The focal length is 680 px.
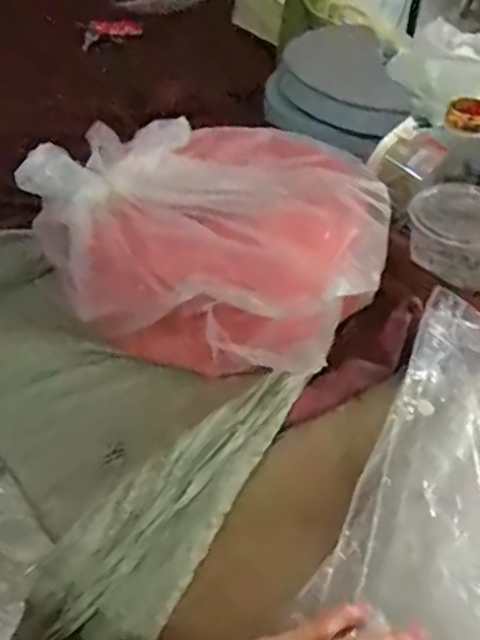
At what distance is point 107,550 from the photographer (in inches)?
19.08

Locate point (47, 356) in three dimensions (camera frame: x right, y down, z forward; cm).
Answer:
(-18.0, 3.4, 63.8)

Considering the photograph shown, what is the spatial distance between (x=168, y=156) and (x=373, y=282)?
23.3 centimetres

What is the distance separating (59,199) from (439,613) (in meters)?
0.442

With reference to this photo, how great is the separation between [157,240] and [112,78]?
79.4 centimetres

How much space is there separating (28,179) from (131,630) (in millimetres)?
365

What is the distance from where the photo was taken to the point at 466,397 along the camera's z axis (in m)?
0.581

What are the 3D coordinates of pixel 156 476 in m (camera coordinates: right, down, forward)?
(-0.061, 0.116, 0.508)

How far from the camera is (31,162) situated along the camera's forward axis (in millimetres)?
572

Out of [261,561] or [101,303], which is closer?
[261,561]

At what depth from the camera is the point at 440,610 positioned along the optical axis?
46.6 cm

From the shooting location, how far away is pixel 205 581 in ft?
1.591

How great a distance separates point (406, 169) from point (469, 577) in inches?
17.85

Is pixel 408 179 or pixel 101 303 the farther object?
pixel 408 179

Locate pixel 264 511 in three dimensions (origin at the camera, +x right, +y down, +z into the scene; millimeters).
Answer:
(19, 148, 527)

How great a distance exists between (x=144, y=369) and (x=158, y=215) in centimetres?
14.5

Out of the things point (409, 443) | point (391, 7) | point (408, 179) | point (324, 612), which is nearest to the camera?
point (324, 612)

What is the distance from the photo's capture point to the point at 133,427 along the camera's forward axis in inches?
24.03

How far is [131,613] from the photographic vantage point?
1.547 feet

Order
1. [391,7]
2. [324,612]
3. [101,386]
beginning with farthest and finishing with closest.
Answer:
[391,7]
[101,386]
[324,612]

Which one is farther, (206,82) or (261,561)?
(206,82)

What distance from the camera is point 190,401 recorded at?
62.3cm

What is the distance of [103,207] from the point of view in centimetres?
59.3
